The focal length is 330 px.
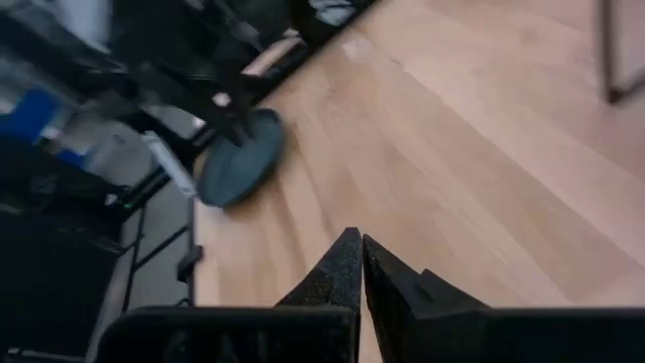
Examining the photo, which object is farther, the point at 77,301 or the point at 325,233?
the point at 77,301

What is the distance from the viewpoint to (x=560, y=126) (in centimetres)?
28.8

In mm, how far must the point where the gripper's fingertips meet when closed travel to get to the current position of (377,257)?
26

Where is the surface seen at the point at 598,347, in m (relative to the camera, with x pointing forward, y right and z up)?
(0.036, 0.031, -0.018)

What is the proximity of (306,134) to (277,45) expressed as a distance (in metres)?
0.349

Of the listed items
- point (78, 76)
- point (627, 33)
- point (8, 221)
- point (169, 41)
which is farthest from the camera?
point (8, 221)

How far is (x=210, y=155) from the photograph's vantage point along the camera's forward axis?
0.608m

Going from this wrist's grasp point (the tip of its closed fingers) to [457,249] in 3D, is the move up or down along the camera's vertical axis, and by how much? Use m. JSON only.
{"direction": "down", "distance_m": 0.039}

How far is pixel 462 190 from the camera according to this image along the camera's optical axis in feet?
1.019

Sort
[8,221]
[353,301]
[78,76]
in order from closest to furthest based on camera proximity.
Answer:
[353,301]
[78,76]
[8,221]

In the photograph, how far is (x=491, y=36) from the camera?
391 mm

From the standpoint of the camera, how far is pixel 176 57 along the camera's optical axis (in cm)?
24.9

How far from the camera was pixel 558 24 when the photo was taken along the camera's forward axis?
345mm

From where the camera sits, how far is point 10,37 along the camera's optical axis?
0.476 m

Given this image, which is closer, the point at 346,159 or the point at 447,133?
the point at 447,133

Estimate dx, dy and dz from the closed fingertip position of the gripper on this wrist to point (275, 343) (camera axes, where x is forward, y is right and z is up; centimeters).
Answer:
(-7.3, -1.6, 0.1)

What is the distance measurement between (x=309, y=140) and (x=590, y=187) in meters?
0.339

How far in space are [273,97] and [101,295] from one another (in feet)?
8.489

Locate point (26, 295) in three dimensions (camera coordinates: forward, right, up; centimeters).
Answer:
(203.6, -187.2, -70.3)

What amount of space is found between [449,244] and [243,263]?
0.268 m

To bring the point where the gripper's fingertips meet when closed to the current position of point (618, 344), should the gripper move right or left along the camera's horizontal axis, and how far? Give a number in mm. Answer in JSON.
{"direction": "right", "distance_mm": 22}

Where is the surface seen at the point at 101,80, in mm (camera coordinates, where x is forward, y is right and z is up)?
(546, -376, 175)

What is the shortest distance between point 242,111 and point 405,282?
25.3 cm

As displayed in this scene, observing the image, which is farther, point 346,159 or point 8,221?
point 8,221

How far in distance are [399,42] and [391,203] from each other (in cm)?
27.6

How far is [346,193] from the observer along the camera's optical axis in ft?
1.296

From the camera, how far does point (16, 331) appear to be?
75.26 inches
